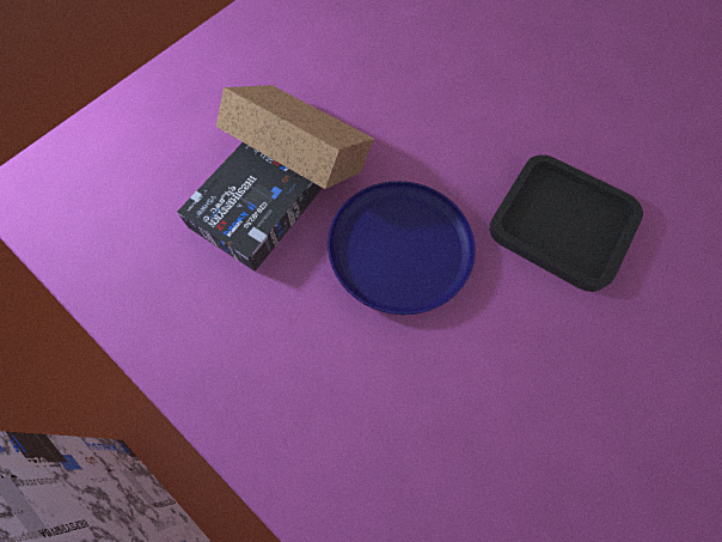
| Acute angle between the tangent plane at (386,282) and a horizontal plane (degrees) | 0 |
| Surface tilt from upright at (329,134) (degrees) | 52 |
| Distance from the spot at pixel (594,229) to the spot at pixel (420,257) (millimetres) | 167 |
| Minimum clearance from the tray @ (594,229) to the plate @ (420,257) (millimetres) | 22 |
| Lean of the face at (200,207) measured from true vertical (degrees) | 90 |
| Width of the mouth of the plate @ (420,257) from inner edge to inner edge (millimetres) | 128 |
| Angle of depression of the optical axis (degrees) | 68 |
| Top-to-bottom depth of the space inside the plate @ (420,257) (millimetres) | 10 |
